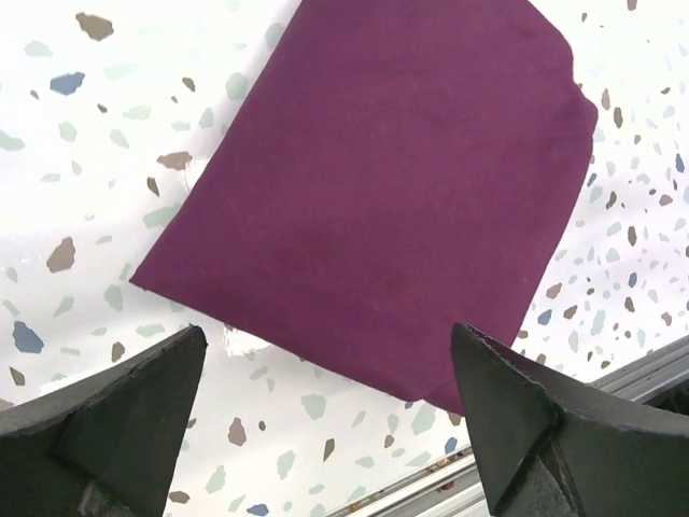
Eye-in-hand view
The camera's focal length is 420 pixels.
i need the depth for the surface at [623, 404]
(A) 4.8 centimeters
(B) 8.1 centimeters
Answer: B
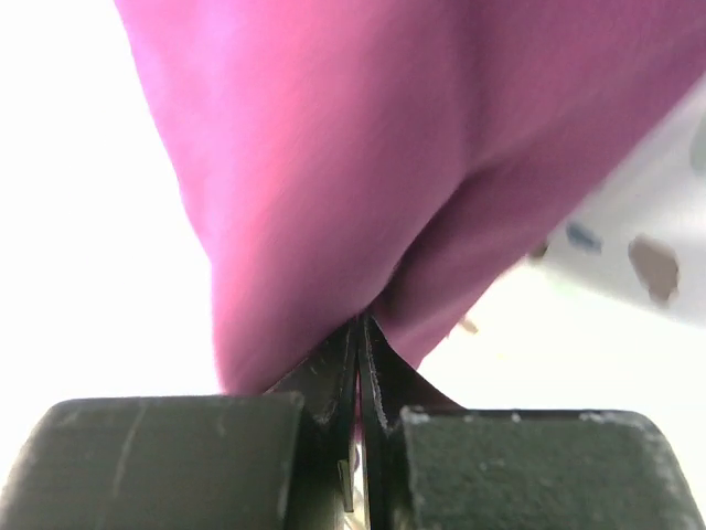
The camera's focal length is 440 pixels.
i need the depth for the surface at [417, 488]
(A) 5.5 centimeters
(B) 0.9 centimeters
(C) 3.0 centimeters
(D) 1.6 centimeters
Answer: C
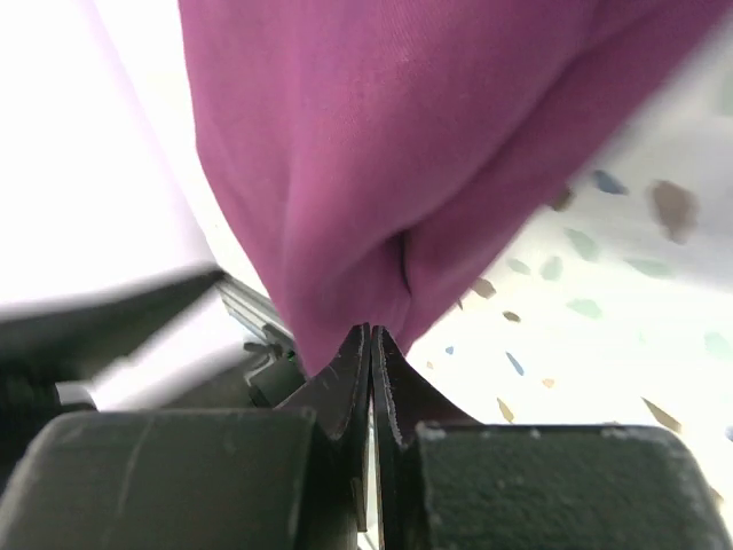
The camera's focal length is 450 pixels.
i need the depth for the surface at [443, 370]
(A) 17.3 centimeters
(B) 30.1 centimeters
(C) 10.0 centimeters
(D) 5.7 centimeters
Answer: B
